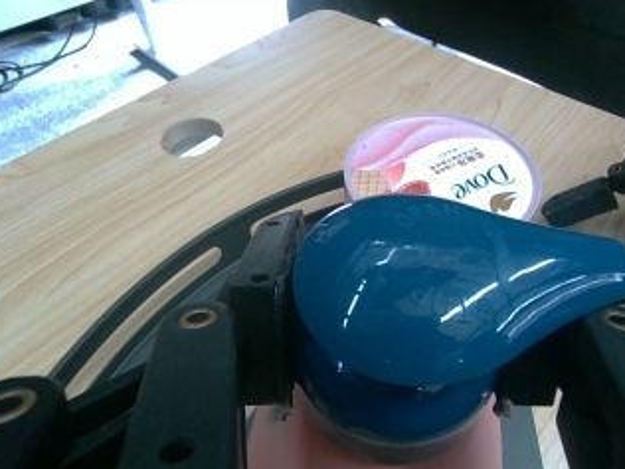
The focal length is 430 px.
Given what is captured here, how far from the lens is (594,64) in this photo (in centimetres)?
99.5

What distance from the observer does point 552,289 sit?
0.067m

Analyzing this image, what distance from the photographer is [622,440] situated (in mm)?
51

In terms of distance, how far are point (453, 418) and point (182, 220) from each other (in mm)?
255

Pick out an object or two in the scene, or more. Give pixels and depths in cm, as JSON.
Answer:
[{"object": "blue-capped pink bottle", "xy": [440, 293], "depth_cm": 6.7}, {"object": "Dove tub", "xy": [444, 175], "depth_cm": 20.7}]

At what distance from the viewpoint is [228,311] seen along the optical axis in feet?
0.247

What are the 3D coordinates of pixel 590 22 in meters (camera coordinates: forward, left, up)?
(0.954, -0.652, 0.498)

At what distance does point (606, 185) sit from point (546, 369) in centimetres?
21.5

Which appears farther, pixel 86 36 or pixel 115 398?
pixel 86 36

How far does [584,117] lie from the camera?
1.132ft

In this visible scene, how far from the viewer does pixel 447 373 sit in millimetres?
64

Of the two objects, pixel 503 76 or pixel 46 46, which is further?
pixel 46 46

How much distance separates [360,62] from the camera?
1.372 ft

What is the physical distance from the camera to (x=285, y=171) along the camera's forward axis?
324 millimetres

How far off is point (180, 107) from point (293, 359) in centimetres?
34.9

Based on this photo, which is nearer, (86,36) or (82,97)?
(82,97)

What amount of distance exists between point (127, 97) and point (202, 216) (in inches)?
54.09

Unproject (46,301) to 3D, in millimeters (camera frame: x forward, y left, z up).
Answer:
(264, 156, -40)
